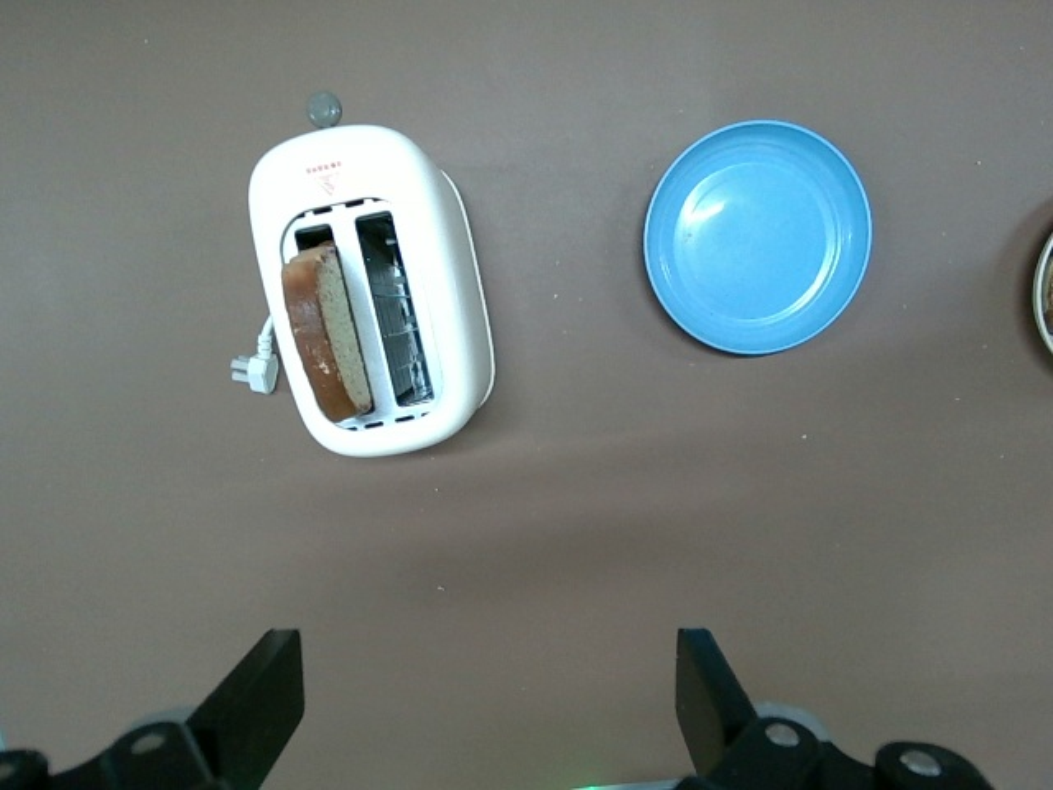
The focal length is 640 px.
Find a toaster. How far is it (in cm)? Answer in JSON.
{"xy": [448, 280], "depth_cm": 42.9}
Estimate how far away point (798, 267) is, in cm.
57.0
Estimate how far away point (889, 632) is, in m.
0.631
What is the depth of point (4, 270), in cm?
58.5
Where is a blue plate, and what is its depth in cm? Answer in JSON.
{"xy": [757, 236], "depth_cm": 56.7}
